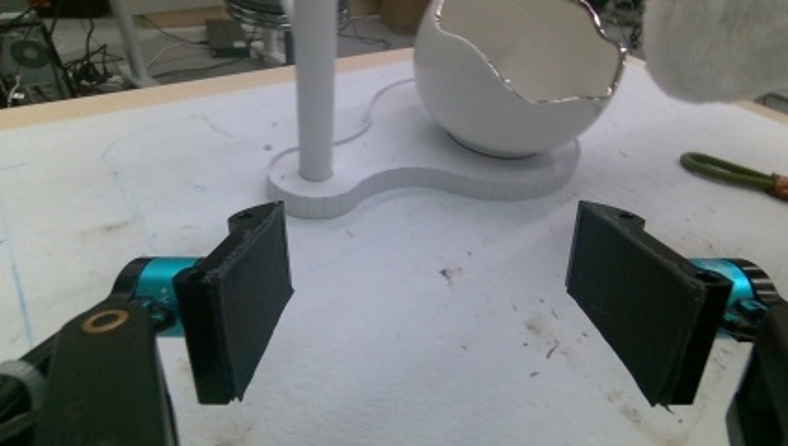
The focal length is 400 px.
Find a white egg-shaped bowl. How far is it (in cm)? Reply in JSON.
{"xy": [517, 60], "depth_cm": 31.9}
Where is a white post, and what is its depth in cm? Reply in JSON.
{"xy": [313, 30], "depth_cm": 18.7}
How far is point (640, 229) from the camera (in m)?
0.09
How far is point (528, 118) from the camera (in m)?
0.23
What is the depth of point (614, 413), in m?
0.17
